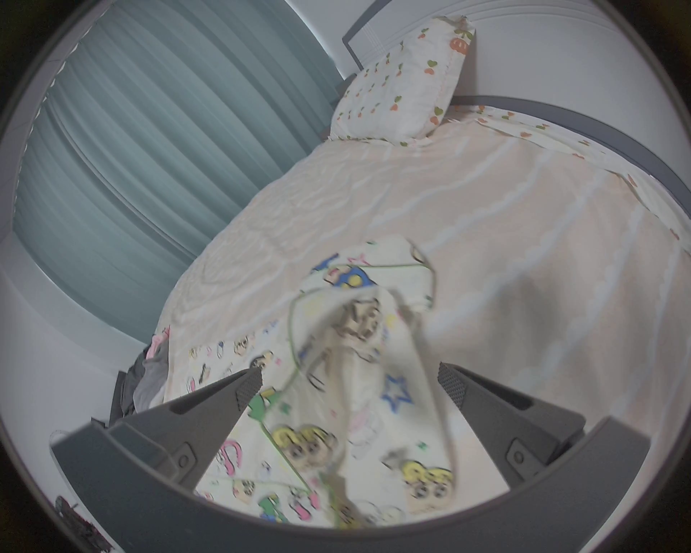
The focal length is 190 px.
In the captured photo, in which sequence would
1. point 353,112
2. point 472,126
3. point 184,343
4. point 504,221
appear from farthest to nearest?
1. point 353,112
2. point 184,343
3. point 472,126
4. point 504,221

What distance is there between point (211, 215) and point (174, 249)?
0.446 meters

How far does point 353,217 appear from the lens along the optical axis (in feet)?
0.979

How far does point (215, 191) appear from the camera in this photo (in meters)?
1.054

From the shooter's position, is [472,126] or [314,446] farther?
[472,126]

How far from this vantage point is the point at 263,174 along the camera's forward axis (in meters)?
1.120

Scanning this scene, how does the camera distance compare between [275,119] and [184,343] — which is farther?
[275,119]

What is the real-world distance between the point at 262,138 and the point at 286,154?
196mm

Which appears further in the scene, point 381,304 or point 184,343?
point 184,343

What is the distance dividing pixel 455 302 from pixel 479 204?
132mm

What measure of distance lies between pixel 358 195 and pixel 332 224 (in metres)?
0.076

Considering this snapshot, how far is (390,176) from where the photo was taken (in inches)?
12.08

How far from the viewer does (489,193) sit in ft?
0.598

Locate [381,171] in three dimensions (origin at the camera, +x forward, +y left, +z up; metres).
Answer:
(0.337, -0.073, 0.209)

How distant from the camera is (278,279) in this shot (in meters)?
0.313

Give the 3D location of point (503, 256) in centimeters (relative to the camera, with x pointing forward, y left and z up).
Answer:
(14.0, -14.8, 1.9)

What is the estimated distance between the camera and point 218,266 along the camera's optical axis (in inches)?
23.55

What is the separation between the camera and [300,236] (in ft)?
1.180

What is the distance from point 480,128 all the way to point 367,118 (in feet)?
1.062

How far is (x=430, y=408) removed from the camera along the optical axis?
0.100 m

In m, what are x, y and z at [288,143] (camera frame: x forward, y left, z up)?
(1.054, 0.378, 0.892)

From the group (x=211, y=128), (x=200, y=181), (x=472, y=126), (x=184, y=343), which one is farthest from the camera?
(x=200, y=181)

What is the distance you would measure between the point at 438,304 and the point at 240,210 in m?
1.435
